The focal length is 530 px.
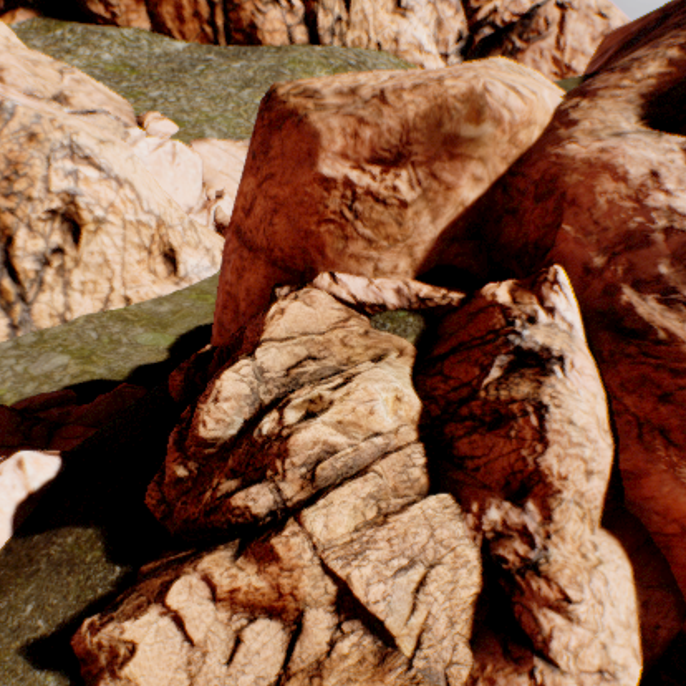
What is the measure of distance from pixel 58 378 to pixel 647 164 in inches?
624

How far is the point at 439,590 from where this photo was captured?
5.32 m

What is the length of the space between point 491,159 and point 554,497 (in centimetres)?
431

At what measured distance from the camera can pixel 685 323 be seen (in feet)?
19.7

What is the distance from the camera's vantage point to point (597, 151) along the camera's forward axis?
6.77 metres

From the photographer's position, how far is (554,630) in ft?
16.4

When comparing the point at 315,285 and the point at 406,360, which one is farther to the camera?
the point at 315,285

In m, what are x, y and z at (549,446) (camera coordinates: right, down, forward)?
(2.06, 1.08, 5.52)

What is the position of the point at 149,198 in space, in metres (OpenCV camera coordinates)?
(-7.85, -5.74, 21.26)

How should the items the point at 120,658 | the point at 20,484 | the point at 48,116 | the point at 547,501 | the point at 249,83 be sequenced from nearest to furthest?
the point at 120,658, the point at 547,501, the point at 20,484, the point at 48,116, the point at 249,83

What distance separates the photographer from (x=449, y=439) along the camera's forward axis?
611 centimetres

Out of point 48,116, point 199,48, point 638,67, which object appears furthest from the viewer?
point 199,48

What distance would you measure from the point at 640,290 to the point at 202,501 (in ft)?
17.6

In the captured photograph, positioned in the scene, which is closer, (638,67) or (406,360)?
(406,360)

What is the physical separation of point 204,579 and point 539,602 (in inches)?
129

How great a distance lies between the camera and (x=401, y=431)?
6038mm

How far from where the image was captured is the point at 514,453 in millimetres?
5634

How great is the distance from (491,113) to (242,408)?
474cm

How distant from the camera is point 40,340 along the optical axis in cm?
1766

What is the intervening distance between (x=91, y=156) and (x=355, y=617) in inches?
773

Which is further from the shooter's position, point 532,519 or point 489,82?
point 489,82

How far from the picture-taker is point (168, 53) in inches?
1948

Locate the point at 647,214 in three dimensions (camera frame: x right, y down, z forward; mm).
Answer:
(3364, -1395, 6471)
